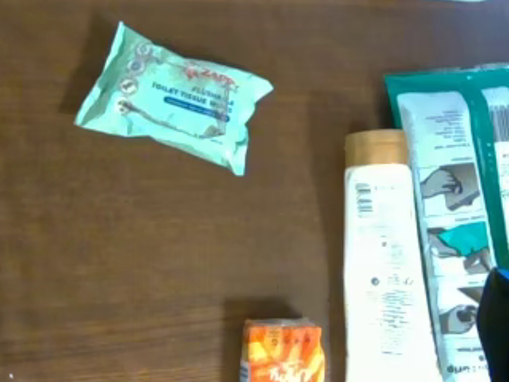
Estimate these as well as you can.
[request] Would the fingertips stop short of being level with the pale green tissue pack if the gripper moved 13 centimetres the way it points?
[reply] yes
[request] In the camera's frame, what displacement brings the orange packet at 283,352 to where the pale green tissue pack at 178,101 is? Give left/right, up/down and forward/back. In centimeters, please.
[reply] left 7.4 centimetres, up 17.6 centimetres, forward 0.9 centimetres
